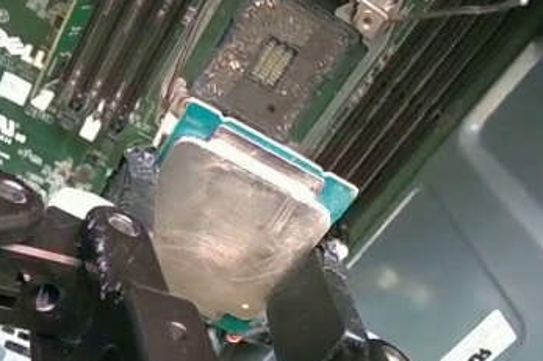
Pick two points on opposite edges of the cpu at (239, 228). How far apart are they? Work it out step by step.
Physical span ≈ 3.9 cm
Endpoints: (156, 179), (294, 260)
Span in the image = sqrt((294 - 156)^2 + (260 - 179)^2) = 160 px
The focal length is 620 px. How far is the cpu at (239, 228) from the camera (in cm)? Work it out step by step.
Depth = focal length * physical span / span in the image = 620 * 3.9 / 160 = 15.1 cm
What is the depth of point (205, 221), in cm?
14.5
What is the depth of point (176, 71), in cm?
27.3
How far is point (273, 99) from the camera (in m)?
0.28
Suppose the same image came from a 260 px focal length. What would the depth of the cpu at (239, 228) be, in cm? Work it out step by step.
Depth = focal length * physical span / span in the image = 260 * 3.9 / 160 = 6.3 cm
